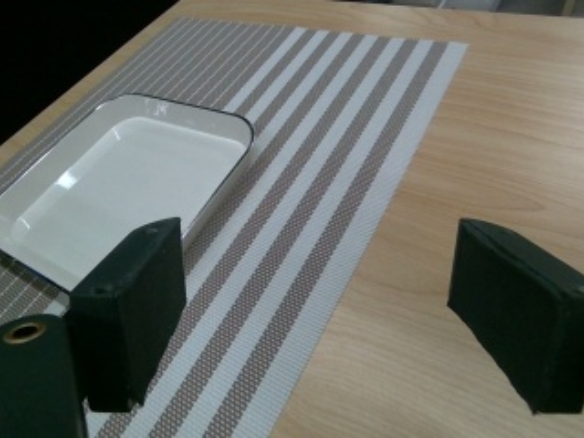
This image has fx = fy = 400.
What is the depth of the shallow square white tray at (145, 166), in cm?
25.9
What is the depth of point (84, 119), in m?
0.30
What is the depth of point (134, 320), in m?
0.07
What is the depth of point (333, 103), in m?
0.28
